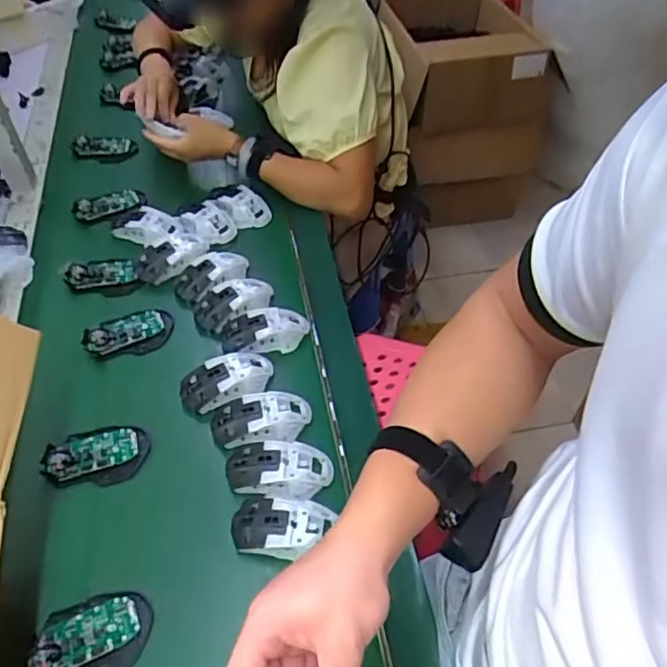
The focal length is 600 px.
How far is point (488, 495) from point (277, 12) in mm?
791

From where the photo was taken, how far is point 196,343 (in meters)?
0.797

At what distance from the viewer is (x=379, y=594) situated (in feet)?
1.236

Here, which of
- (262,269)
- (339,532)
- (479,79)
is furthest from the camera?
(479,79)

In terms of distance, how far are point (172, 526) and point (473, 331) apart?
0.432 m

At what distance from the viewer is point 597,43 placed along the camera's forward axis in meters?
1.563

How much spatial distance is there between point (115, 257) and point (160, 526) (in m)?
0.422

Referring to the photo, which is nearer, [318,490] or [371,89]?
[318,490]

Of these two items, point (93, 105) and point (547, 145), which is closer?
point (93, 105)

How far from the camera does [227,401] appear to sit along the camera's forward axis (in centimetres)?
72.2

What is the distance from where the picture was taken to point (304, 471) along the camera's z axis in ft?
2.152

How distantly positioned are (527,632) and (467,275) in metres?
1.596

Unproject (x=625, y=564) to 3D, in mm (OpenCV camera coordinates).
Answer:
(140, 111, 288)

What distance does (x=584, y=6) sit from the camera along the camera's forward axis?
1.471 metres

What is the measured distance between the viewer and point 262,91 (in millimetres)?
1004

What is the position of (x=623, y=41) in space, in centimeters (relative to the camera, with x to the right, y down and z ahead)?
(76.5, -77.0, 158.3)

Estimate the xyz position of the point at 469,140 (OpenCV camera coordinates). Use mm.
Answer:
(383, -546, 1694)

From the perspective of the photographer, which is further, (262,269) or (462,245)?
(462,245)

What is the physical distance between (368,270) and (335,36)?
54.6 centimetres

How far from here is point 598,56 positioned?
159.2 centimetres

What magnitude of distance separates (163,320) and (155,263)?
0.094 metres

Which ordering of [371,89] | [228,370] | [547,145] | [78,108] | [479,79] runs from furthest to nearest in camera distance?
1. [547,145]
2. [479,79]
3. [78,108]
4. [371,89]
5. [228,370]

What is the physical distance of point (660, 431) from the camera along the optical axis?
27.0 cm
